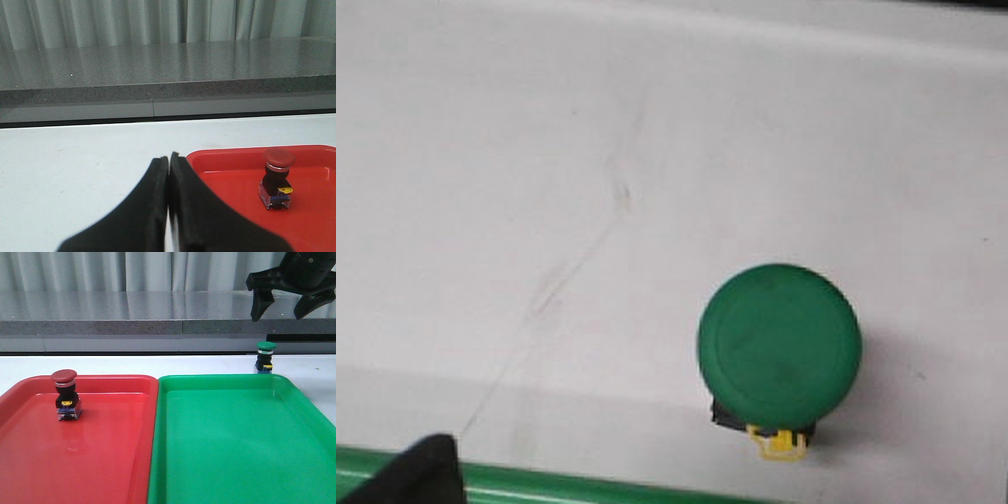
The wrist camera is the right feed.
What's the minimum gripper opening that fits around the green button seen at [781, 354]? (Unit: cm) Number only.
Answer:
3.6
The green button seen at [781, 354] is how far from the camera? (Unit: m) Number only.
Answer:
0.184
